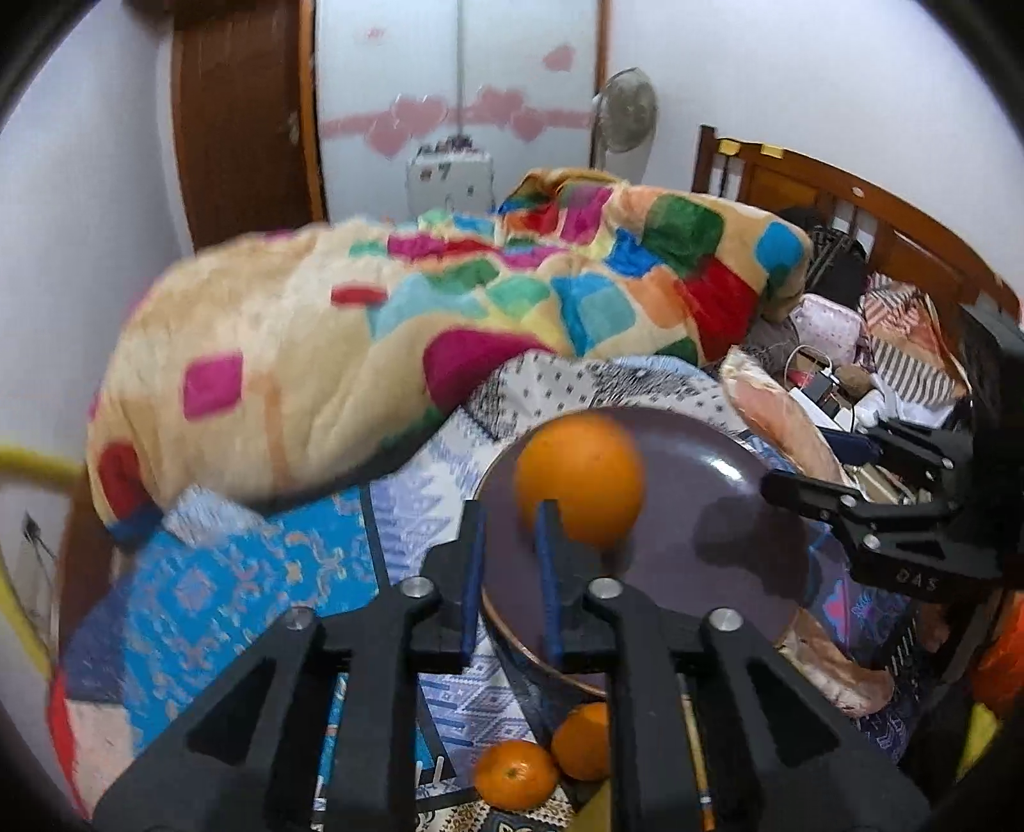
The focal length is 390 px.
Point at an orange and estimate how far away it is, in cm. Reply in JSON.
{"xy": [580, 477], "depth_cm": 17.7}
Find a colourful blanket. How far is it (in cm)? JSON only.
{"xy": [384, 340], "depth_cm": 39.4}
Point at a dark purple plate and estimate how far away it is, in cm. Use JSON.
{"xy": [717, 564], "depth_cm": 18.8}
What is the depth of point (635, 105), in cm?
125.7
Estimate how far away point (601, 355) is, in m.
0.49
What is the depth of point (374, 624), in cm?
6.3
